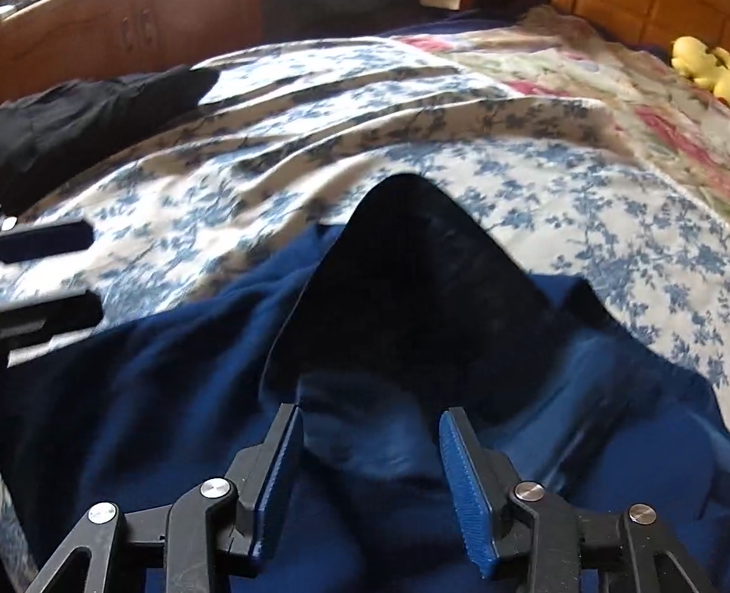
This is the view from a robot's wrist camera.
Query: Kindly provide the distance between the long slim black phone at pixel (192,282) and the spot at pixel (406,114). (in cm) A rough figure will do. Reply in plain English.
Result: I don't see a long slim black phone.
Query: Camera distance of the spot at pixel (401,259) (cm)? A rough figure will do. Reply in plain English.
Result: The estimated depth of the spot at pixel (401,259) from the camera is 20 cm.
Query: Checking: how far is the spot at pixel (346,130) from my camera right now (cm)? A rough figure will do. Reply in plain English.
Result: From the look of it, the spot at pixel (346,130) is 37 cm from the camera.
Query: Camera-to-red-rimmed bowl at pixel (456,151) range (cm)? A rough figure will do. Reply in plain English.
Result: There isn't a red-rimmed bowl in this view.
Query: Locate the bed and estimate the distance from the camera (cm).
Result: (667,248), 33 cm
